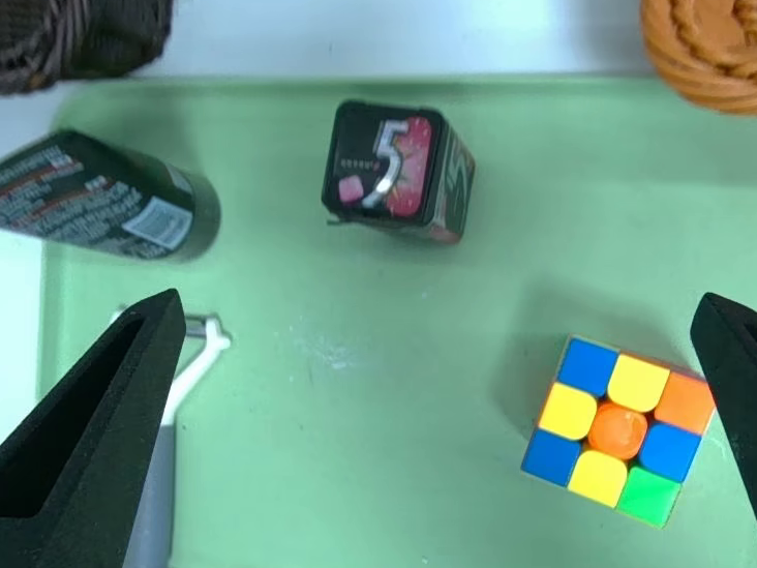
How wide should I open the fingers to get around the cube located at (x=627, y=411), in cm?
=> About 5.6 centimeters, judging by the image.
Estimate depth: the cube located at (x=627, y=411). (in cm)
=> 24.5 centimeters from the camera.
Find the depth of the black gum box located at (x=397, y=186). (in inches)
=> 9.4 inches or so.
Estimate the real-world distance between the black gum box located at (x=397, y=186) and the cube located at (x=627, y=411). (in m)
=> I'd say 0.116 meters.
